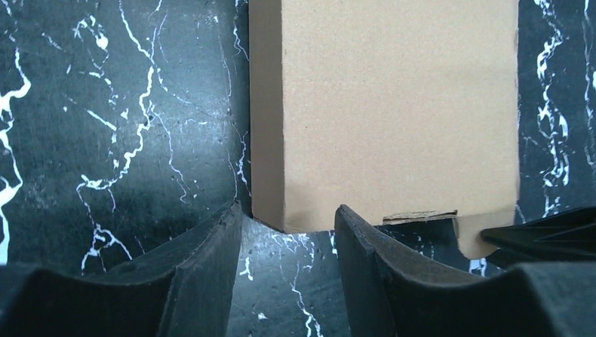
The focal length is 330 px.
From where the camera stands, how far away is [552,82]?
362 mm

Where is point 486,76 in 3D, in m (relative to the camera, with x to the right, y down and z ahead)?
(0.143, -0.070, 0.248)

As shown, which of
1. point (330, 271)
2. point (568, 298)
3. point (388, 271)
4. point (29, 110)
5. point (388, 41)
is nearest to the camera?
point (568, 298)

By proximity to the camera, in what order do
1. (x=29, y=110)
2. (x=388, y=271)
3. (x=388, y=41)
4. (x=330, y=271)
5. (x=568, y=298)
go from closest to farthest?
(x=568, y=298), (x=388, y=271), (x=29, y=110), (x=388, y=41), (x=330, y=271)

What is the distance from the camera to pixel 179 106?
0.20 m

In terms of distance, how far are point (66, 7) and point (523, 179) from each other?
409mm

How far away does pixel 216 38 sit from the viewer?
21.0cm

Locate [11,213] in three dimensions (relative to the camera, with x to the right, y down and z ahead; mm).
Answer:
(-149, 24, 165)

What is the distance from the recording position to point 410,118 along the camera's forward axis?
0.21 metres

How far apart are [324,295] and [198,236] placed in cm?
16.6

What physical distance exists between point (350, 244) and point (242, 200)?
0.389 ft

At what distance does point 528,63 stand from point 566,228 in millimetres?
190

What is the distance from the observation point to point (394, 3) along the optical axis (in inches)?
8.14

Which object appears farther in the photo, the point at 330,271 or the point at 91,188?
the point at 330,271

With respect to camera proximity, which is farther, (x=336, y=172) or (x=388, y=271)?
(x=336, y=172)

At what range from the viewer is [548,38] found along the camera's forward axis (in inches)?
14.13

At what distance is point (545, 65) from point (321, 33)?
310mm

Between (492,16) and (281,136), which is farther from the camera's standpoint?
(492,16)

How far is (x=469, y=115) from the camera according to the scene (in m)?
0.24

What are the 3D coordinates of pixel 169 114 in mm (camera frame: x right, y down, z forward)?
(-79, -33, 198)

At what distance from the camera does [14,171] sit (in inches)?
6.53

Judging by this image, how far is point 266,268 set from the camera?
223mm

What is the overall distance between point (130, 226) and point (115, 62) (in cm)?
9.6
